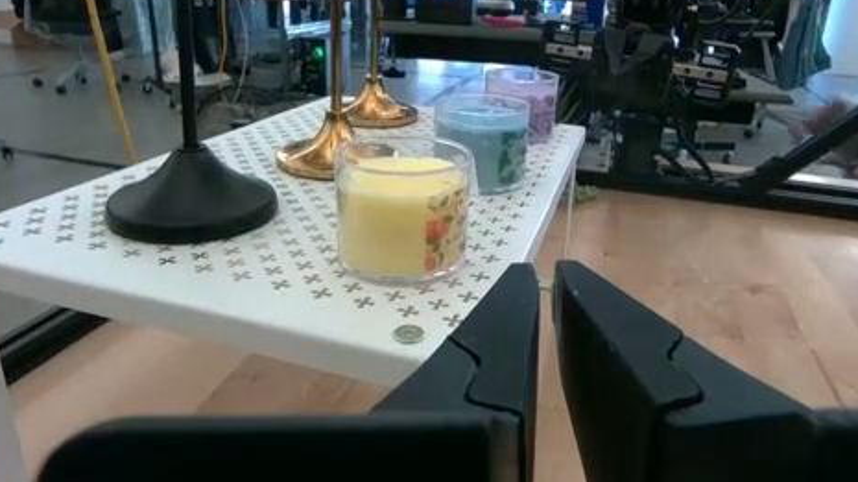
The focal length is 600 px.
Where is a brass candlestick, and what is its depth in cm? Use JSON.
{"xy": [373, 113], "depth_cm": 42.4}
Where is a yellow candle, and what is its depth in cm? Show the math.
Position in the image: (401, 192)
Opposite edges: (340, 218), (465, 218)
Span in pixels = 465 - 340 = 125 px
Actual span ~ 4.5 cm
Depth = focal length * actual span / span in pixels = 600 * 4.5 / 125 = 21.6 cm
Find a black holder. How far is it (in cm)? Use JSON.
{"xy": [196, 202], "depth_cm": 24.0}
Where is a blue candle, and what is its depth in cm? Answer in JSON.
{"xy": [484, 122], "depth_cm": 30.0}
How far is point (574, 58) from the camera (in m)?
0.600
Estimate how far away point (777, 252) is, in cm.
59.7
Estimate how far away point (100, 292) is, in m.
0.200
